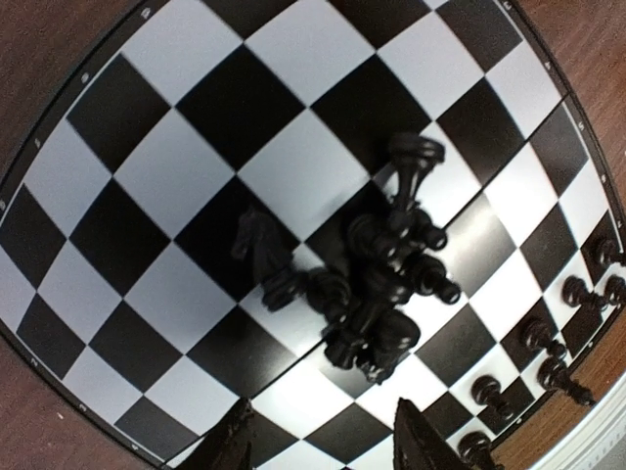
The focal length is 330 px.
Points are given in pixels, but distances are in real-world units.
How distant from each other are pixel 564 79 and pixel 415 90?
82 millimetres

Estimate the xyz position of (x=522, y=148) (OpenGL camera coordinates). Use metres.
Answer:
(0.082, 0.039, -0.114)

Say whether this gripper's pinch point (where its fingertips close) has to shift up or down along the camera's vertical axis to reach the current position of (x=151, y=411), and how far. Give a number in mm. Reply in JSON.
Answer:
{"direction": "down", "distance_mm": 20}

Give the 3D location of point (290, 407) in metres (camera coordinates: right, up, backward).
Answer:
(-0.013, -0.068, -0.125)

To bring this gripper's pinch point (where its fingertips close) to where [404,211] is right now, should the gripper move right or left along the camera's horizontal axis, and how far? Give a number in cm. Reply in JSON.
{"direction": "right", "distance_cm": 2.4}

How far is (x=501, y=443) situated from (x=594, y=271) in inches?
4.41

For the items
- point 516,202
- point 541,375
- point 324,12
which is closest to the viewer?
point 324,12

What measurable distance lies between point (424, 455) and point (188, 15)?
5.73 inches

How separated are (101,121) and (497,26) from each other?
0.509ft

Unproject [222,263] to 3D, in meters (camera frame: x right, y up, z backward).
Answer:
(-0.034, -0.006, -0.108)

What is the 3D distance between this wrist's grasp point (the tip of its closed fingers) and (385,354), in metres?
0.032

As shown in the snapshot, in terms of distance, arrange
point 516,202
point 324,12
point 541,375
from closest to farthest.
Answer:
point 324,12 < point 516,202 < point 541,375

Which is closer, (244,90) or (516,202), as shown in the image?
(244,90)

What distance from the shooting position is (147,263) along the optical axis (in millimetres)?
105

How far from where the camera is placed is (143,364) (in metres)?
0.113

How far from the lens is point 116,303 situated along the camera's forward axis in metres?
0.106

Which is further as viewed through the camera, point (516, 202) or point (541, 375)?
point (541, 375)

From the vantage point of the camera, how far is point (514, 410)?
0.147 metres

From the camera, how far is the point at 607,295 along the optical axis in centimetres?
13.8

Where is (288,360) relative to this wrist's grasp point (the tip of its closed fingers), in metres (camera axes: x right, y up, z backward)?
(-0.014, 0.009, -0.027)

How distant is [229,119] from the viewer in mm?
98

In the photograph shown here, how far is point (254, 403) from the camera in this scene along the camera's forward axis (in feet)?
0.403

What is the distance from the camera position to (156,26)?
0.284 feet

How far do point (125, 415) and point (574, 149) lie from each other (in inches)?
9.41

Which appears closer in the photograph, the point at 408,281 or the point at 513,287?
the point at 408,281

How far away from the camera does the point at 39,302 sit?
0.334 ft

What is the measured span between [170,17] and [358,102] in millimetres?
73
